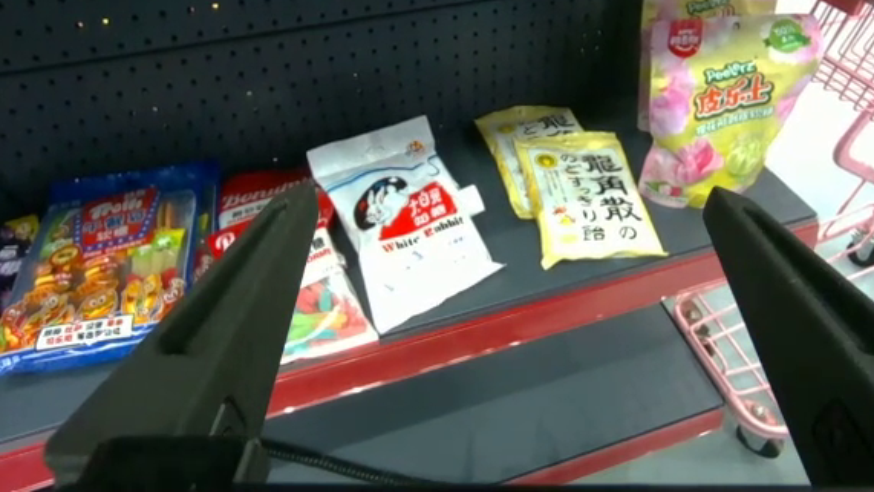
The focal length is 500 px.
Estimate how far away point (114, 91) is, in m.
0.512
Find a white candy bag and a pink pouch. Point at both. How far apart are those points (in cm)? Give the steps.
White candy bag: at (404, 216), depth ≈ 51.4 cm
Pink pouch: at (723, 95), depth ≈ 50.3 cm
Difference in the image plane ≈ 34.6 cm
Depth difference = 51.4 - 50.3 = 1.1 cm
Straight-line distance = √(difference in the image plane² + depth difference²) = √(34.6² + 1.1²) = 34.6 cm
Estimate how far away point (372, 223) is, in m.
0.504
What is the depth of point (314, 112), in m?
0.601
